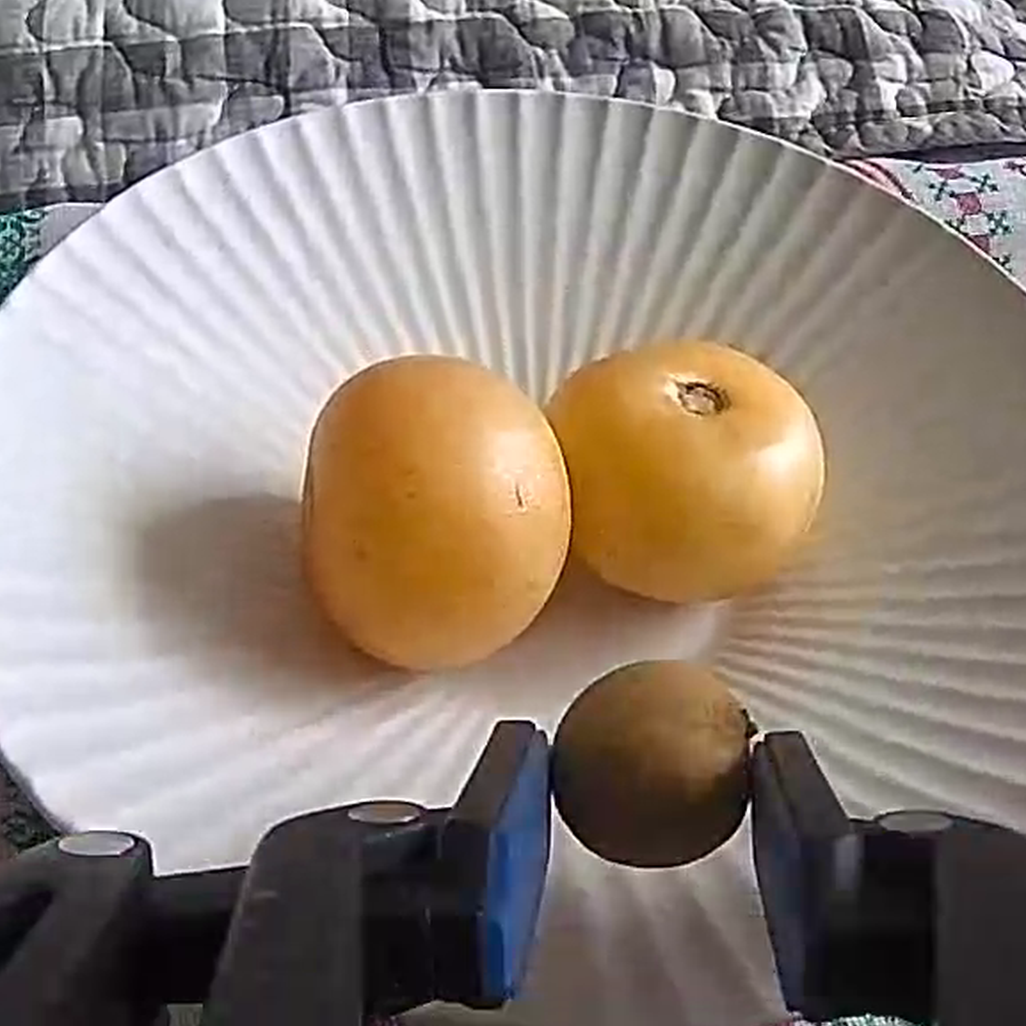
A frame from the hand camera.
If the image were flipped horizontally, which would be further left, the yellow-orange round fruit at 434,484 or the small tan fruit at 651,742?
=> The small tan fruit
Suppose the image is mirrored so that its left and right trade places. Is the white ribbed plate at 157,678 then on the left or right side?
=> Right
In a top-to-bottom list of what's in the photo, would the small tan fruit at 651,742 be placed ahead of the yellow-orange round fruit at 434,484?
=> No
